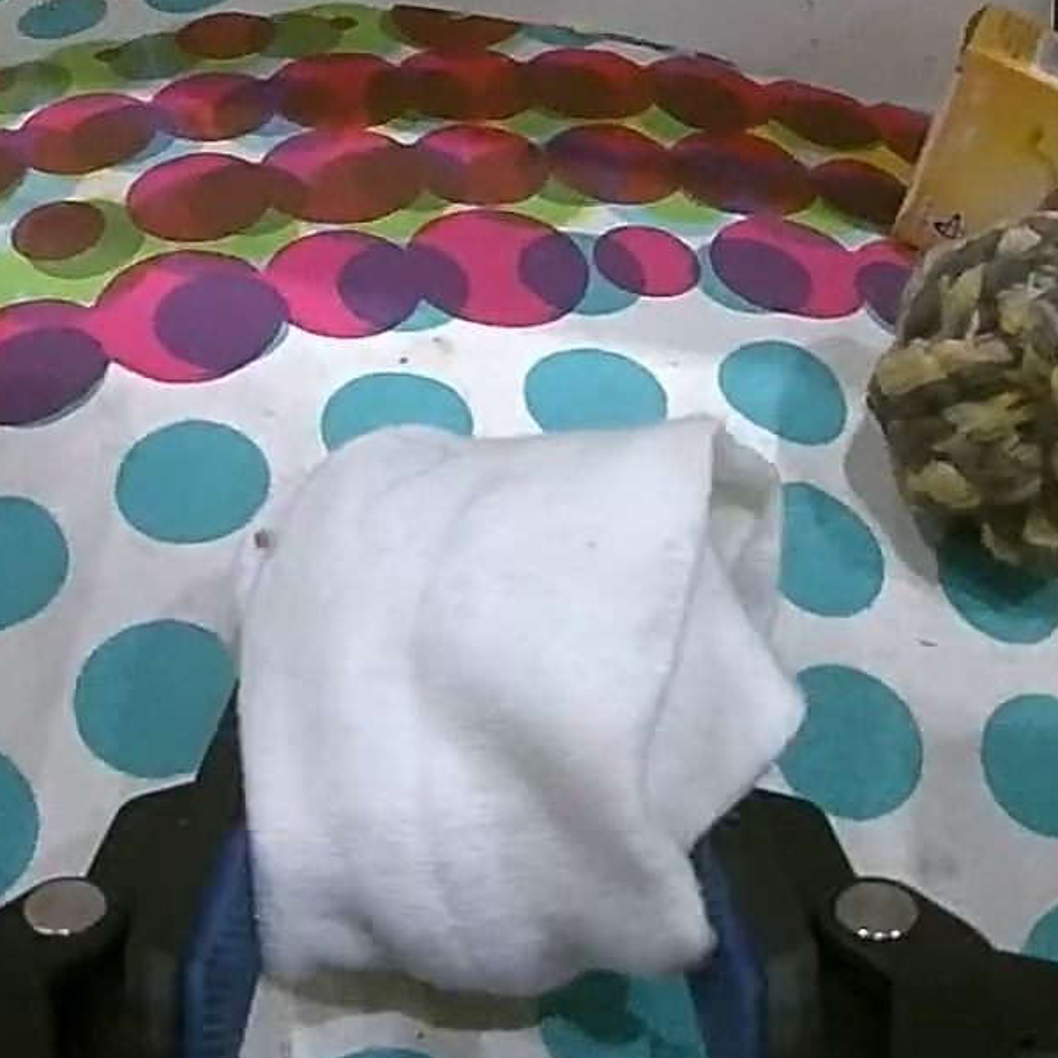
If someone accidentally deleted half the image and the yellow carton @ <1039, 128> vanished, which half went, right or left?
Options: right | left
right
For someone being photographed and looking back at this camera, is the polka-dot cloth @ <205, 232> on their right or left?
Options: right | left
right
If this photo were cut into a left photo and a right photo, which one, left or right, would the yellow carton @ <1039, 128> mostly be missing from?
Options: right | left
left
